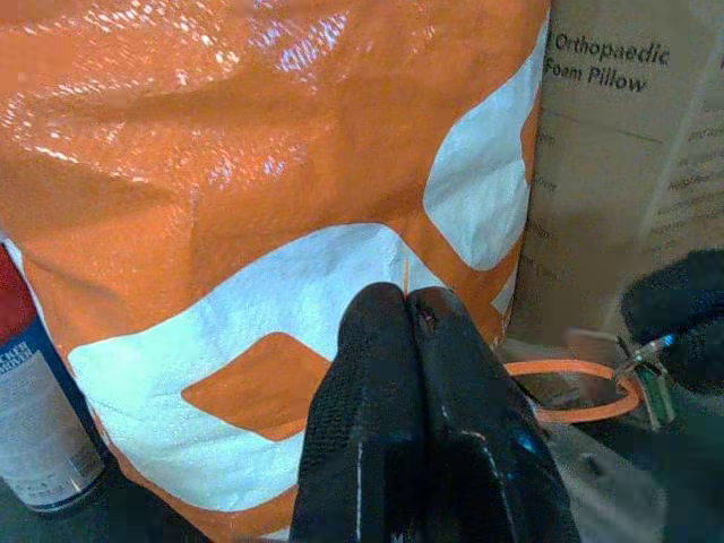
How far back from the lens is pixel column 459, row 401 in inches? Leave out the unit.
2.4
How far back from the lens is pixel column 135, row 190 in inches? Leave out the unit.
6.1
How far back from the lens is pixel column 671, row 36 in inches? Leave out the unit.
9.1
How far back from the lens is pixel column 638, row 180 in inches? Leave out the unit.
10.6
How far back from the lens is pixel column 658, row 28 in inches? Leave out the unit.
9.3
